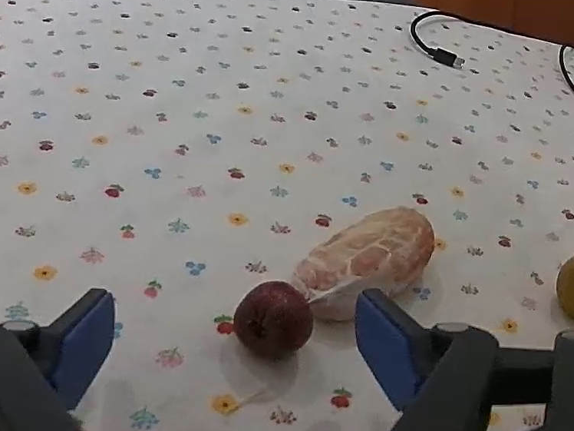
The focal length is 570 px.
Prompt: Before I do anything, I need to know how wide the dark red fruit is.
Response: 25mm

